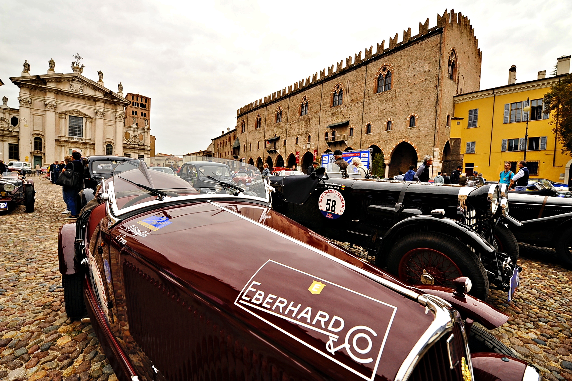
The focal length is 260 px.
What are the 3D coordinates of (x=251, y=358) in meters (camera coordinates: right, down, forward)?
(-0.12, 0.56, 0.88)

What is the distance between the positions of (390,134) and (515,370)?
26.2 meters

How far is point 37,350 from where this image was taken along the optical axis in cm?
204

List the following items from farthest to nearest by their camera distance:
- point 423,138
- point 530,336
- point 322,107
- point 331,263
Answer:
point 322,107
point 423,138
point 530,336
point 331,263

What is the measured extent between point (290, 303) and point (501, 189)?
11.2 feet

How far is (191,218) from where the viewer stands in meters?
1.56

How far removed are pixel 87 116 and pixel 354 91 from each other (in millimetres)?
43285

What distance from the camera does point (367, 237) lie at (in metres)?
3.73

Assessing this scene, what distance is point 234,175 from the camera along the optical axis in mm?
2381

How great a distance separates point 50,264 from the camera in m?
3.71

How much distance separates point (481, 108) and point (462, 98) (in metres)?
1.74

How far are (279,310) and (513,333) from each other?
9.15ft

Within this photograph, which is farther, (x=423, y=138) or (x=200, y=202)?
(x=423, y=138)

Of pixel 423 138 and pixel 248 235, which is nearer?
pixel 248 235

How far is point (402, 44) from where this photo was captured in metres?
23.8

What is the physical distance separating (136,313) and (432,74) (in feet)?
87.1

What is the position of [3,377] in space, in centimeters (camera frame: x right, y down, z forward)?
(-190, 125, 176)

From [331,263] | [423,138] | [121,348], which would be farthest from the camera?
[423,138]

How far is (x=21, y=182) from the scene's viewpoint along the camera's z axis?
7.54 metres

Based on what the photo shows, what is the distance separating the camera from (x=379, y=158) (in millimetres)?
25766

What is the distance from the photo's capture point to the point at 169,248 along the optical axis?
4.19ft

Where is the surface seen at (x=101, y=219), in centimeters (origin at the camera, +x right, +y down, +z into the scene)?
(-136, 22, 193)

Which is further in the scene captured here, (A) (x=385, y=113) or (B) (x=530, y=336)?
(A) (x=385, y=113)
